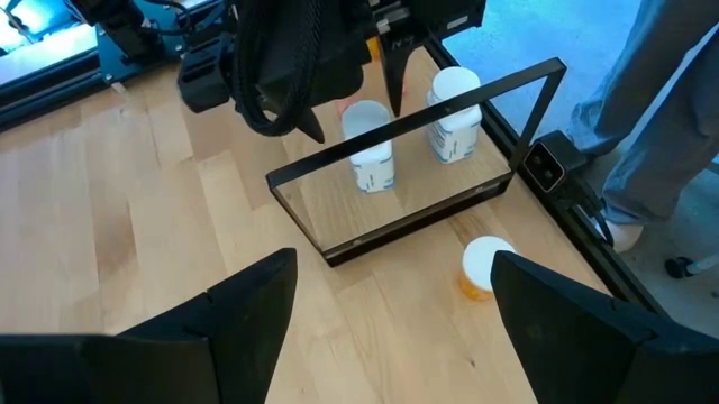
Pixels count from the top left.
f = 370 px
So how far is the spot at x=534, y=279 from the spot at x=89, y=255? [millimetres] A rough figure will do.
Close to 499 mm.
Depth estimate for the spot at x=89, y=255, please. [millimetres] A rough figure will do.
Depth: 424 mm.
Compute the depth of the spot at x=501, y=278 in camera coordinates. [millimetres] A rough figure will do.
100 mm, roughly.
